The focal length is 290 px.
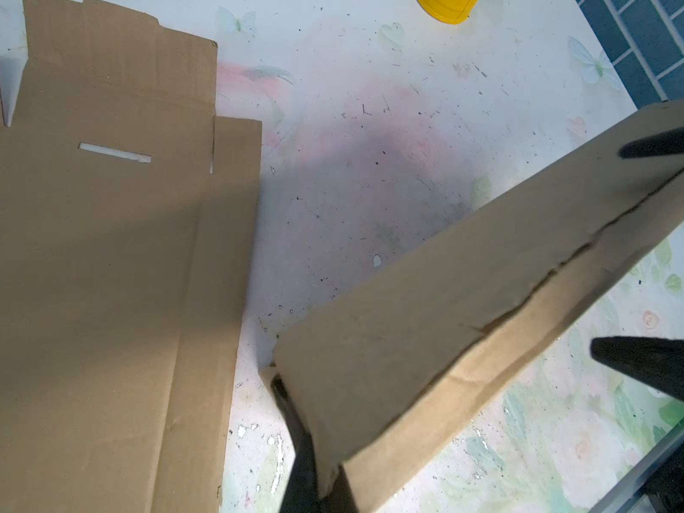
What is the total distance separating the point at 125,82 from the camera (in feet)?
0.831

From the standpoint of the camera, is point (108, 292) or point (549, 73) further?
point (549, 73)

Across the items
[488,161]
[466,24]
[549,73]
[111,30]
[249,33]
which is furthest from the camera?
[549,73]

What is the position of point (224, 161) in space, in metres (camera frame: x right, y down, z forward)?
(-0.114, -0.083, 0.271)

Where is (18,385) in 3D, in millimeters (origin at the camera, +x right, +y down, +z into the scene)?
(-233, 86, 178)

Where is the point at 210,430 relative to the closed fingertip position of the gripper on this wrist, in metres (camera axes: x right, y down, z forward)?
(-0.093, 0.069, 0.117)

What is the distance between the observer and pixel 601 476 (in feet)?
1.053

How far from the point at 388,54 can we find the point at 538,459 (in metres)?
0.462

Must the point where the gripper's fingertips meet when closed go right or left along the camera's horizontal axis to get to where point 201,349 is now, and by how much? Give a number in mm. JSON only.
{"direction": "left", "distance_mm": 107}

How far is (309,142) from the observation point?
1.033 ft

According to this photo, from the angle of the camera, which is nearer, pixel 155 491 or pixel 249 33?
pixel 155 491

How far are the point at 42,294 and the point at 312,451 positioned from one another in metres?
0.254

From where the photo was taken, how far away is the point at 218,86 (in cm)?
29.9

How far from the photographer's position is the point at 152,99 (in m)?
0.262

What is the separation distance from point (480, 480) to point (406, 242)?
0.745 feet

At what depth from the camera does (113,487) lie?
180 mm

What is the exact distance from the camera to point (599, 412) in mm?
343

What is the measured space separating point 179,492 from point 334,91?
1.272 feet

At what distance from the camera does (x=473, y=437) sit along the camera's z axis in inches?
11.16

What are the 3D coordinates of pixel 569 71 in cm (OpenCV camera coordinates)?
(34.4, -26.2, 50.3)

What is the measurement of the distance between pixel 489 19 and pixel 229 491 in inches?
25.15

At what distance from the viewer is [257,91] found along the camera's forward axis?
31.2cm

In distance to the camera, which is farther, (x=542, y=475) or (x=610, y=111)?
(x=610, y=111)

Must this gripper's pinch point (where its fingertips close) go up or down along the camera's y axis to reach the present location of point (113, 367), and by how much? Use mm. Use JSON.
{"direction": "down", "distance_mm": 22}

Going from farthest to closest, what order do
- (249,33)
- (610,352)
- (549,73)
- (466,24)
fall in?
(549,73) > (466,24) > (249,33) > (610,352)

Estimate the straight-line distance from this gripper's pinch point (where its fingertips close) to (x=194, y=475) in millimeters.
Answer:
178

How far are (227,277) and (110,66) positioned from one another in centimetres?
20.1
